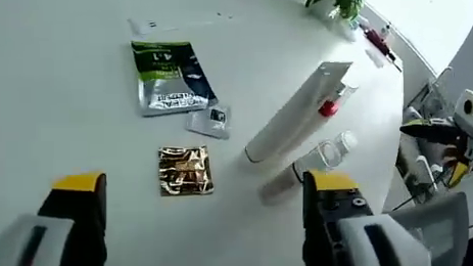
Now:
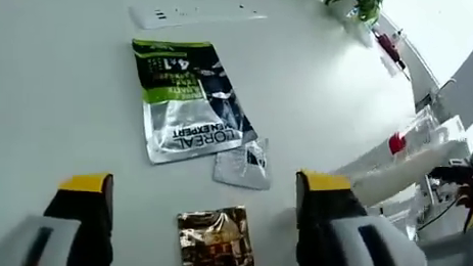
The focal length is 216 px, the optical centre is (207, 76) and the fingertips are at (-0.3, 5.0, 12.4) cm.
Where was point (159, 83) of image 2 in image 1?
[150, 68]
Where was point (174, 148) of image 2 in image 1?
[158, 107]
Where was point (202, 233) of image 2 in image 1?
[174, 162]
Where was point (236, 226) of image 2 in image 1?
[200, 160]
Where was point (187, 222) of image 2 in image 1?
[164, 153]
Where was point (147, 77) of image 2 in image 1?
[142, 65]
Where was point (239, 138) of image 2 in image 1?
[205, 103]
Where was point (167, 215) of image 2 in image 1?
[151, 149]
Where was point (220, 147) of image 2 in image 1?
[190, 108]
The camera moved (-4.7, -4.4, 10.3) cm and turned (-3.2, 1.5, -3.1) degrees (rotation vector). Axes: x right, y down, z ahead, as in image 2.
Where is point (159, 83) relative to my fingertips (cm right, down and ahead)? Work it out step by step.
Same point in image 1: (150, 68)
Lens distortion: small
Without the rotation = (150, 68) rotated by (3.2, -1.5, 3.1) degrees = (145, 53)
Disparity in y = 53 - 83 = -30 px
Pixels from centre = 53 - 76 = -23 px
Depth = (focal length × move down - pixels from centre × move ahead) / disparity = (216 × (-4.4) - (-23) × 10.3) / (-30) = (-950.4 - (-236.9)) / (-30) = -713.5 / (-30) = 23.8 cm
Right of the camera = (x - centre x) × depth / focal length = (159 - 207) × 23.8 / 216 = -5.3 cm
Down from the camera = (y - centre y) × depth / focal length = (83 - 76) × 23.8 / 216 = 0.8 cm
Offset = (right, down, depth) - fingertips = (-5.3, 0.8, 23.8) - (-0.3, 5.0, 12.4) = (-5.0, -4.2, 11.4) cm
Would closing now pinch that exact spot? no
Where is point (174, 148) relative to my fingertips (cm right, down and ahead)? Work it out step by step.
Same point in image 1: (158, 107)
Lens distortion: small
Without the rotation = (158, 107) rotated by (3.2, -1.5, 3.1) degrees = (151, 92)
Disparity in y = 92 - 148 = -56 px
Pixels from centre = 92 - 76 = 16 px
Depth = (focal length × move down - pixels from centre × move ahead) / disparity = (216 × (-4.4) - 16 × 10.3) / (-56) = (-950.4 - 164.8) / (-56) = -1115.2 / (-56) = 19.9 cm
Right of the camera ≈ -3.2 cm
Down from the camera ≈ 7.0 cm
Offset = (right, down, depth) - fingertips = (-3.2, 7.0, 19.9) - (-0.3, 5.0, 12.4) = (-2.9, 2.0, 7.5) cm
Would closing now pinch that exact spot? no
